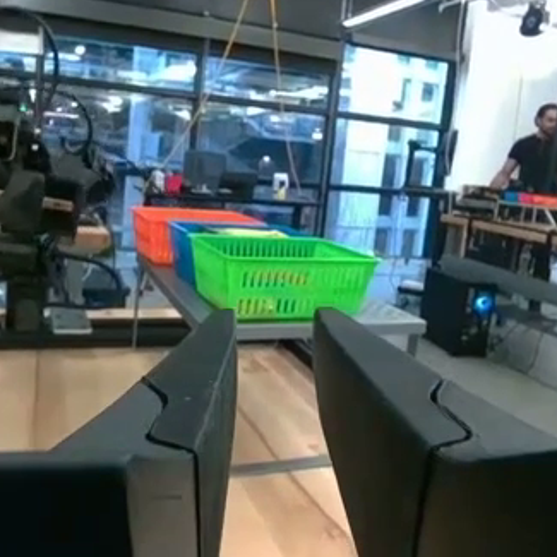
How far are the fingers' ends from the green basket located at (268, 276)?
14.1 inches
